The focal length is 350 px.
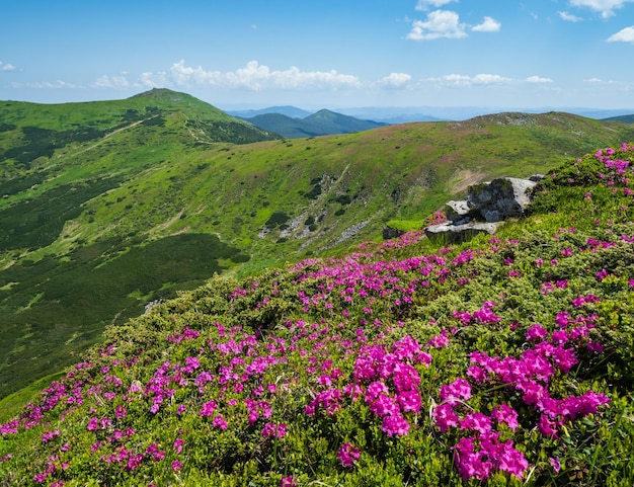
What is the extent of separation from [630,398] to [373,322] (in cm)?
598

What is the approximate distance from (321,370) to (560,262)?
6.85 metres

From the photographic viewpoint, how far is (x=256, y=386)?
299 inches

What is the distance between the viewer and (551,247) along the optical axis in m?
10.4

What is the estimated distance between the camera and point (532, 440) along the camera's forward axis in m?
4.36

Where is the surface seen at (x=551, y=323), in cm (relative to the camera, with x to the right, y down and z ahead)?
(419, 143, 619)

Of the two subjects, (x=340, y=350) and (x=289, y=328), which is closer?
(x=340, y=350)

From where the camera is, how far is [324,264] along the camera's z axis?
1658cm

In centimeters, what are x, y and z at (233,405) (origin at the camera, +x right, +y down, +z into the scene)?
(-161, 313, 670)

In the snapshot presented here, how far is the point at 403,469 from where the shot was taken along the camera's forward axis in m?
4.48

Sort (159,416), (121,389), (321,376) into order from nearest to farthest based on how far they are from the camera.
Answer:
1. (321,376)
2. (159,416)
3. (121,389)

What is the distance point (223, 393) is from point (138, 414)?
2.31m

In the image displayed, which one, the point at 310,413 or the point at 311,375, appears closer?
the point at 310,413

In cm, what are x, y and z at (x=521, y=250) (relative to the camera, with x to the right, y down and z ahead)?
(641, 22, 1088)

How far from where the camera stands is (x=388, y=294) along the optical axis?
10.8 meters

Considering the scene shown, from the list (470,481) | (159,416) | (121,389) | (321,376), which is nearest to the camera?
(470,481)

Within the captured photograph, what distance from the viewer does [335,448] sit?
5156 millimetres

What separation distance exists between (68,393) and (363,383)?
474 inches

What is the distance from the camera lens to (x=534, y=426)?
4.72 m

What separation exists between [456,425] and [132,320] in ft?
55.7

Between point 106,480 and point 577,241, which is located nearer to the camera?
point 106,480

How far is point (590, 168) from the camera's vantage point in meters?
15.9

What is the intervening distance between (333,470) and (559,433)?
116 inches
